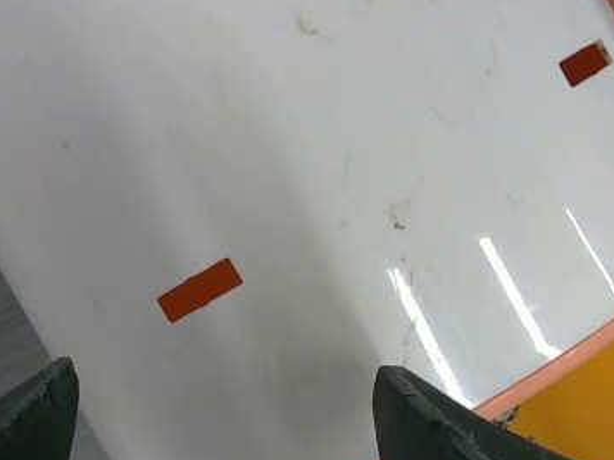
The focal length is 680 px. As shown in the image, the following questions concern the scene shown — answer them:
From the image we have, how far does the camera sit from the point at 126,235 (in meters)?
0.16

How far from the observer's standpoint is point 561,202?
0.17m

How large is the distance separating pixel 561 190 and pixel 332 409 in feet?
0.25

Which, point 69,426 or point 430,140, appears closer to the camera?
point 69,426

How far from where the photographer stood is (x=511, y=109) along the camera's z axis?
166 millimetres

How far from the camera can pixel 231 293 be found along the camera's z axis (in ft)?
0.52

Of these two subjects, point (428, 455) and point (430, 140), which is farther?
point (430, 140)

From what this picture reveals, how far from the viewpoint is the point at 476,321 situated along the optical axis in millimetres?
159

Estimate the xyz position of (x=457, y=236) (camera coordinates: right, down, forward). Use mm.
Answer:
(34, 2, 160)

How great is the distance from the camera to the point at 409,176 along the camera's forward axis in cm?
15.9

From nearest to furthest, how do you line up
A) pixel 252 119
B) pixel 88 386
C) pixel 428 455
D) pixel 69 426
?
1. pixel 428 455
2. pixel 69 426
3. pixel 252 119
4. pixel 88 386

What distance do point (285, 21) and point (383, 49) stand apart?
0.02 m

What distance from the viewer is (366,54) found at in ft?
0.52

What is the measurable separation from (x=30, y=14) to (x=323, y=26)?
0.230ft

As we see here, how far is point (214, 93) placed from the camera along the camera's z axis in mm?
156

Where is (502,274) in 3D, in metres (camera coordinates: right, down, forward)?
(0.045, 0.011, 0.161)

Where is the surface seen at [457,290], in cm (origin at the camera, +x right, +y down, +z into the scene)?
(3.4, 1.4, 15.9)

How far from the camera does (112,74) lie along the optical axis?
15.8 cm

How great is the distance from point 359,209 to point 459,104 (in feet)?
0.11

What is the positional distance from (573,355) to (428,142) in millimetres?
61

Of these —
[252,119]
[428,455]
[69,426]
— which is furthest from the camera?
[252,119]

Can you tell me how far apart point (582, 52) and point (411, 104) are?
0.05 meters
